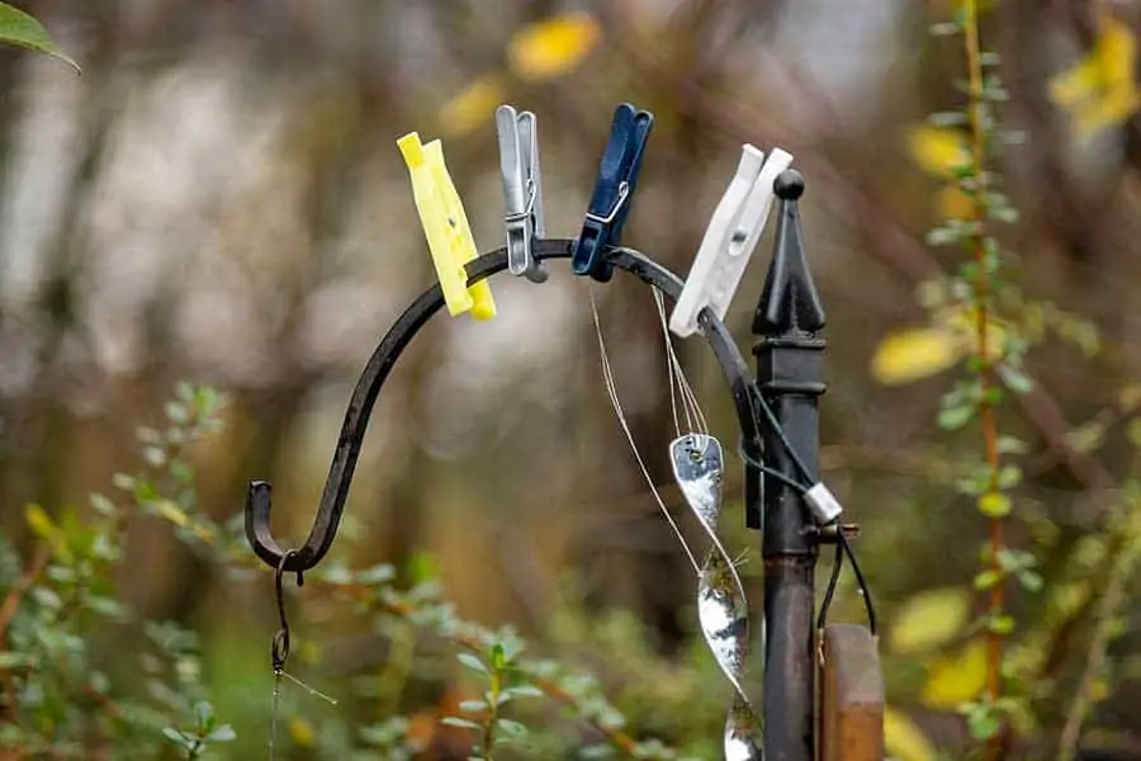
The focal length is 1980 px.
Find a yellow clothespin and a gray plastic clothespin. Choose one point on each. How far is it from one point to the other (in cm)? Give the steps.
Yellow clothespin: pixel (445, 227), depth ≈ 78.1 cm
Gray plastic clothespin: pixel (521, 190), depth ≈ 76.8 cm
Difference across the image ≈ 3.3 cm
Depth difference = 78.1 - 76.8 = 1.3 cm
Straight-line distance = sqrt(difference across the image^2 + depth difference^2) = sqrt(3.3^2 + 1.3^2) = 3.5 cm
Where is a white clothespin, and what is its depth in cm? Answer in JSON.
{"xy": [730, 237], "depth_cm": 72.5}
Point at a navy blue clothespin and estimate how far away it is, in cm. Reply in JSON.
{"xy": [612, 192], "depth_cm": 75.2}
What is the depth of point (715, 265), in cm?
72.8
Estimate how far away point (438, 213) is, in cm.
78.1
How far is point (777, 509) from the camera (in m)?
0.736
